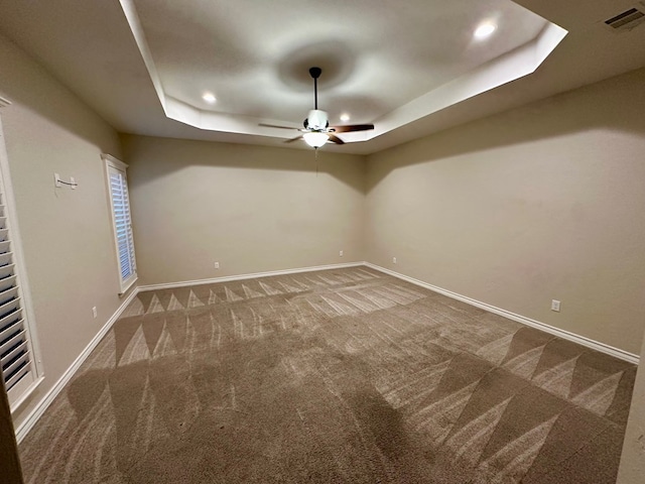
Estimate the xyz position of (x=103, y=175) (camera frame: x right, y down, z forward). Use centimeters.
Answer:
(-278, -84, 336)

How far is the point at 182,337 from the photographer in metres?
2.98

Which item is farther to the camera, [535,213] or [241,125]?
[241,125]

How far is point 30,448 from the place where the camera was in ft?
5.38

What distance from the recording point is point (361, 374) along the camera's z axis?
2.32 metres

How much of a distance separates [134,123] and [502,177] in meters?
5.06

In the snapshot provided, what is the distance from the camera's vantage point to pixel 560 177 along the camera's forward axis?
289 cm

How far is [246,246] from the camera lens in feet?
17.3

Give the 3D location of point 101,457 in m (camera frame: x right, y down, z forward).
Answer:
(-1.32, 1.29, 1.58)

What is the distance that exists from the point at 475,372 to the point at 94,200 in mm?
4381

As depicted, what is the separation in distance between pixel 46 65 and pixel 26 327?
2.10m

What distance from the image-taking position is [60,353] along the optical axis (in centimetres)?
222

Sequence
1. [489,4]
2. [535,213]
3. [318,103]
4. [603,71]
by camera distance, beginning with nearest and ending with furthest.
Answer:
[489,4], [603,71], [535,213], [318,103]

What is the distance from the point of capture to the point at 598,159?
262cm

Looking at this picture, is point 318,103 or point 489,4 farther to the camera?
point 318,103

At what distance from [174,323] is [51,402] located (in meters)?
1.34

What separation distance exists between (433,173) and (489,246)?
1.49m

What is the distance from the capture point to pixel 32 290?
1954 millimetres

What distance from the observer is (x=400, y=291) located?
14.6ft

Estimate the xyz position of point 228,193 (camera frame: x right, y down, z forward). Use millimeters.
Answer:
(-1786, -927, 5016)

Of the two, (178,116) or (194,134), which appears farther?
(194,134)

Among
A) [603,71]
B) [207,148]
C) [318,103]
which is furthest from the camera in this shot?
[207,148]

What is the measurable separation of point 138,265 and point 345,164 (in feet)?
14.8
